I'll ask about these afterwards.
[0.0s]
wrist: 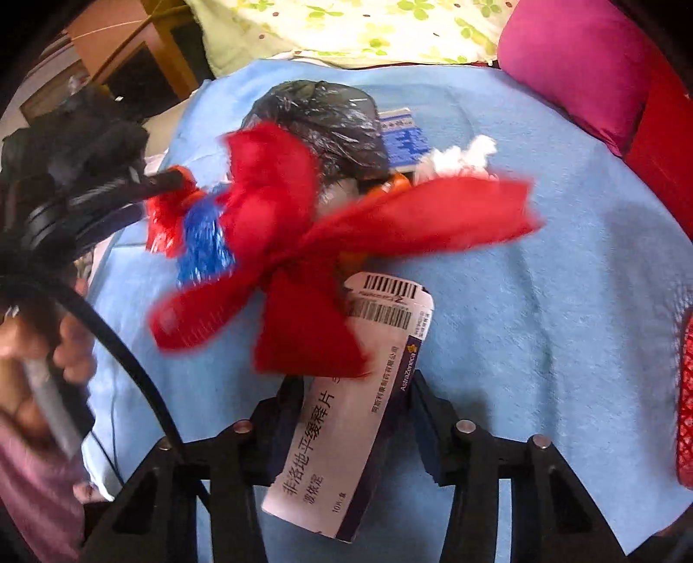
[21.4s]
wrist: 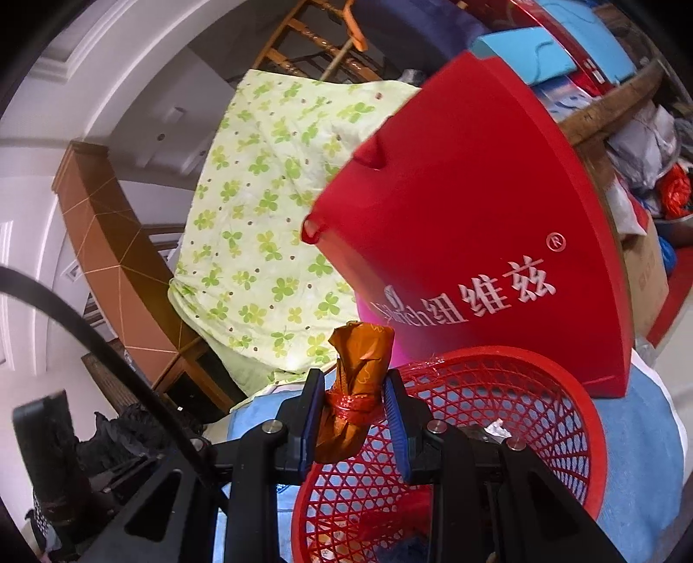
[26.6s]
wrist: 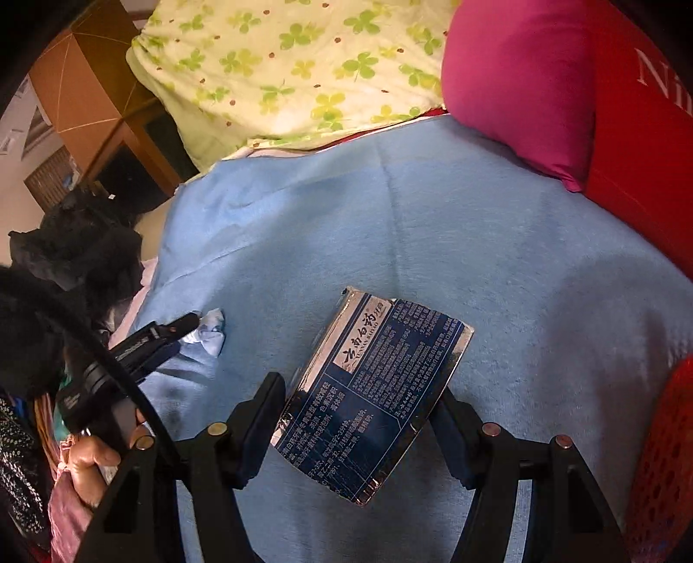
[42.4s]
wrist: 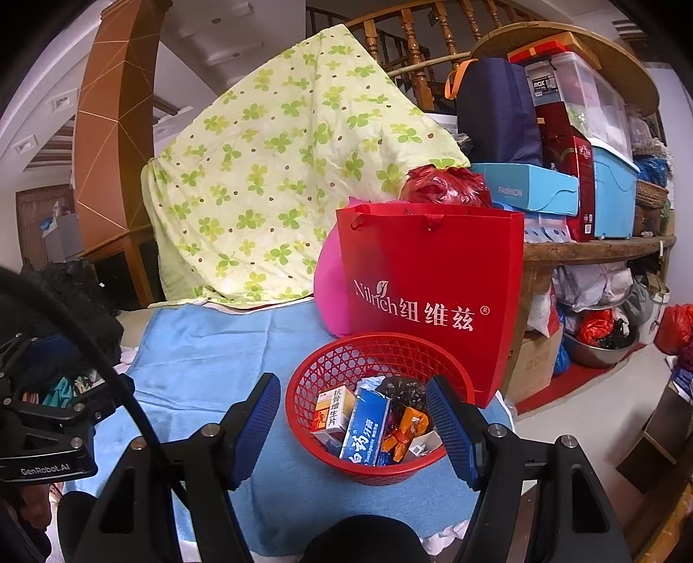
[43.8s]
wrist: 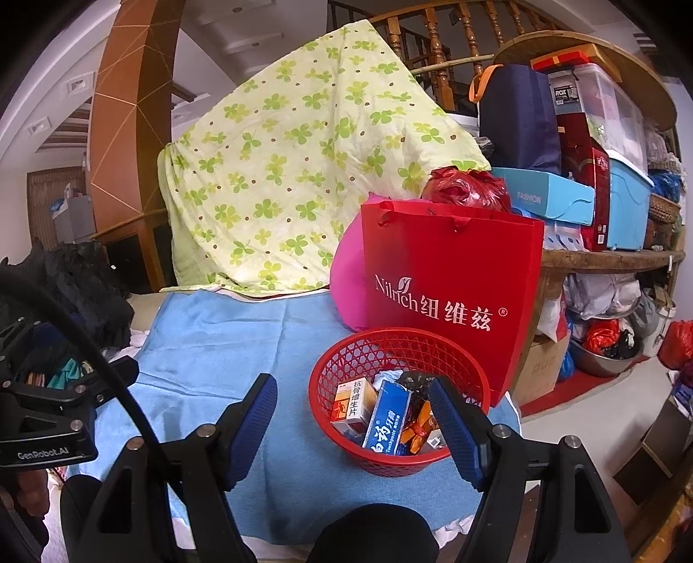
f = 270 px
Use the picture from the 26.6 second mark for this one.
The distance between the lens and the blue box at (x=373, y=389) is 10.3 cm.
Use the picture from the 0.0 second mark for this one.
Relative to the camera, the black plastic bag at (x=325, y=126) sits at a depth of 11.6 cm.
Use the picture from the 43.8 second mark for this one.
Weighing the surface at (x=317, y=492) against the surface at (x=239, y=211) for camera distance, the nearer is the surface at (x=317, y=492).
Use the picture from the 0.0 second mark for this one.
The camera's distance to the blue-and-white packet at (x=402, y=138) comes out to 15.6 cm.
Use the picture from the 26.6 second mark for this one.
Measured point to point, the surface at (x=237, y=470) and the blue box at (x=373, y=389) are 6.1 cm apart.
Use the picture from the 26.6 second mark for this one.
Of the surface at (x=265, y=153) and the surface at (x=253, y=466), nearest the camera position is the surface at (x=253, y=466).
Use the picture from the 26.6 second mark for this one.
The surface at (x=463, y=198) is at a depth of 24.4 cm.
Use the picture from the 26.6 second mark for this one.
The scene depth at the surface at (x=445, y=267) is 20.3 cm.
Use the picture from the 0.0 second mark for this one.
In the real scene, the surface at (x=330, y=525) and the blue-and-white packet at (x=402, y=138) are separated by 21.9 cm, point to point.
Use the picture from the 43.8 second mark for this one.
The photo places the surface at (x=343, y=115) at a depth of 84.0 cm.
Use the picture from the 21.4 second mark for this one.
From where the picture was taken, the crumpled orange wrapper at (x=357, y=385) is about 11.5 cm away.
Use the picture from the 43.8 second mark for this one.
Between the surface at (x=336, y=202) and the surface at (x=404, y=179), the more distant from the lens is the surface at (x=336, y=202).
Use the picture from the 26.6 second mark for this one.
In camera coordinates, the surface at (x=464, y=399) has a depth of 14.4 cm.
